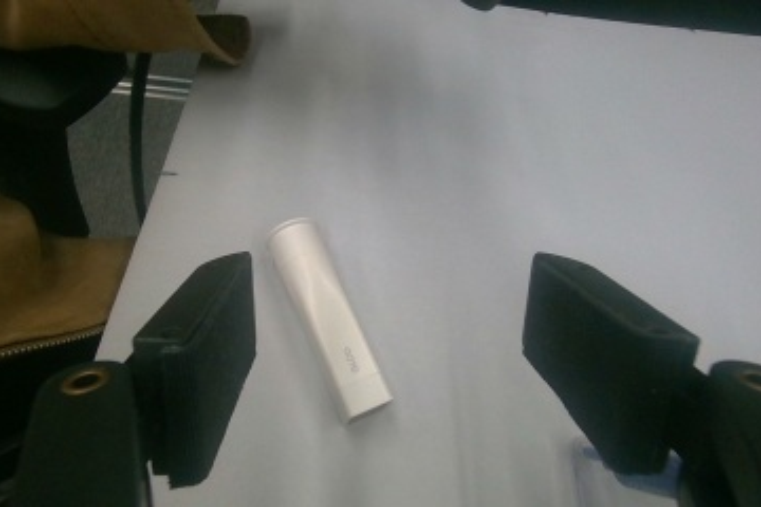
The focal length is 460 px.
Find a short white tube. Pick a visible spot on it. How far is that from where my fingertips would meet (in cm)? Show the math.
Where the fingertips would meet: pixel (379, 280), depth ≈ 11.2 cm
Short white tube: pixel (328, 317), depth ≈ 18.9 cm
Ahead = object depth - fingertip depth = 18.9 - 11.2 = 7.7 cm
Right of the fingertips ≈ -1.5 cm
Down from the fingertips ≈ 2.0 cm
Total distance = √(ahead² + right² + down²) = √(7.7² + (-1.5)² + 2.0²) = 8.1 cm
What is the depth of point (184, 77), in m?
1.288
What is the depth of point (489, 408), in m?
0.199
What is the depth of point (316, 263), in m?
0.199
